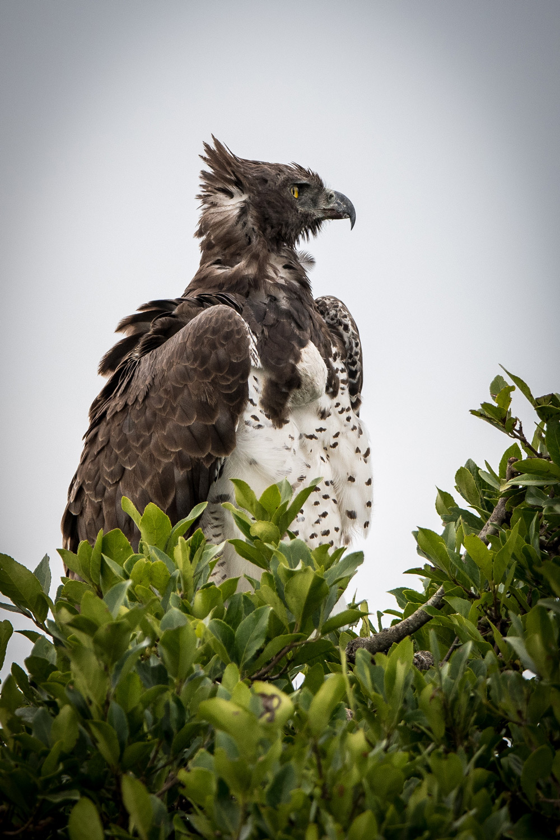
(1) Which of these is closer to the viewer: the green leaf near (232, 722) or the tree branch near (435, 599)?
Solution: The green leaf.
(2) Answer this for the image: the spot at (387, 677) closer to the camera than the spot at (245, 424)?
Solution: Yes.
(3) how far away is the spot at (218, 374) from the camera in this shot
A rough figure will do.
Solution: 1.8 meters.
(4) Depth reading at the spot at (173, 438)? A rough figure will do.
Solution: 1.8 meters.
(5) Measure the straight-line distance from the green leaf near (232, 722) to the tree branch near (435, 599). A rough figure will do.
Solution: 0.3 meters.
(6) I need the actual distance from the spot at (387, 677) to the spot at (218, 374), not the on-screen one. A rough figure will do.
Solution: 0.8 meters.
